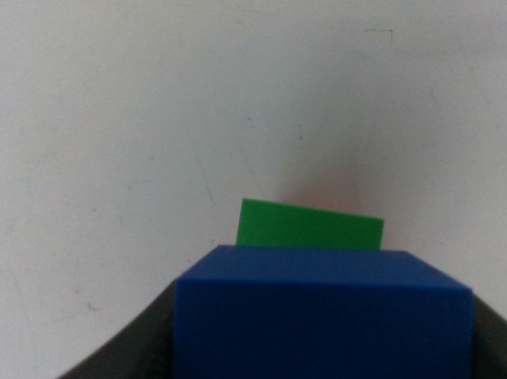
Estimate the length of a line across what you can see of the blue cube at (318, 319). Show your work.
Real size ≈ 5.5 cm
Endpoints: (175, 319), (471, 319)
Size in pixels = 471 - 175 = 296 px
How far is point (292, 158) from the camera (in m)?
0.29
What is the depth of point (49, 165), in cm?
28.8
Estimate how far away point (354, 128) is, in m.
0.29
